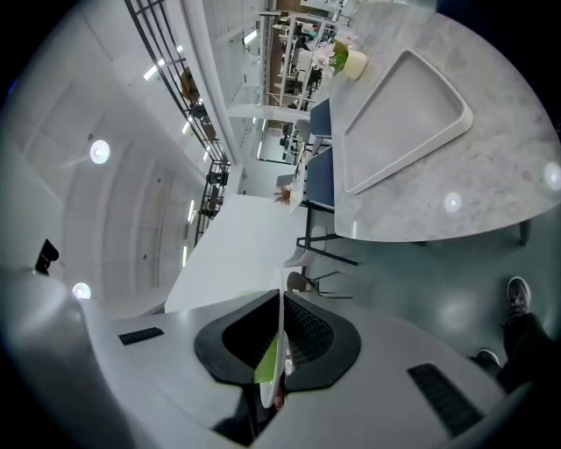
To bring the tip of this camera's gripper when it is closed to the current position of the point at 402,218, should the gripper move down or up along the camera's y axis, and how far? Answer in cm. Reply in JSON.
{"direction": "up", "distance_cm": 7.2}

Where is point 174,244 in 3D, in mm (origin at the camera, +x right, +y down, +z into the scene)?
(-5495, 851, 5696)

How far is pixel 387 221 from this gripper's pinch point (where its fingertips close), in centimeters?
31.3

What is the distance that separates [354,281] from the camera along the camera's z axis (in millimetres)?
1371

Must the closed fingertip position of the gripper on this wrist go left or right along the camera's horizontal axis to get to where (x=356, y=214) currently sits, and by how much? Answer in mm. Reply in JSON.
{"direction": "right", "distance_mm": 250}

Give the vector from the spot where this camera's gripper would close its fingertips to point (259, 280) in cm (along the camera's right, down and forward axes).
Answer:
(-51.2, 114.2, 276.4)

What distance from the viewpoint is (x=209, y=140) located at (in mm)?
3737

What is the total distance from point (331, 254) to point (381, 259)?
49.6 cm

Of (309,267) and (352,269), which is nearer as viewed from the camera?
(352,269)

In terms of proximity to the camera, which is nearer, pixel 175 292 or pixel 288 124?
pixel 175 292

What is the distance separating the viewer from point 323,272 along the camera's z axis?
7.376 feet

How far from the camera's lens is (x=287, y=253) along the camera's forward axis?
2.996m

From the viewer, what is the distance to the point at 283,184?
171.3 cm

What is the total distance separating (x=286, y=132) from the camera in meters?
5.352

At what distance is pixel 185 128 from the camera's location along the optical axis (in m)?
4.077

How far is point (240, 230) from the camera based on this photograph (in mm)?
3054

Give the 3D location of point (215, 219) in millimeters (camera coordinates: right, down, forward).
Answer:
(-1660, -198, 3090)

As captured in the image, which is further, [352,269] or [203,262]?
[203,262]

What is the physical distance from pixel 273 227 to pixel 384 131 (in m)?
2.898

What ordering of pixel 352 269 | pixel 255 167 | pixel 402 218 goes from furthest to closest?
1. pixel 255 167
2. pixel 352 269
3. pixel 402 218

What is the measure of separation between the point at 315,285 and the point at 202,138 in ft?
17.810

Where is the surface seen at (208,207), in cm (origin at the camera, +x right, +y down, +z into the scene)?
(-295.8, -81.3, 488.6)

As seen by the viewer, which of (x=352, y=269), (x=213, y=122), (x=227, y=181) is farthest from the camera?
(x=227, y=181)

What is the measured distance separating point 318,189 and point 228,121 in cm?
360.8

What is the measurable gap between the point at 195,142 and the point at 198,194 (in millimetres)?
3123

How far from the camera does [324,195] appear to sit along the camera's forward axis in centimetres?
67.5

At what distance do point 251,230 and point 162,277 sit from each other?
18.715 ft
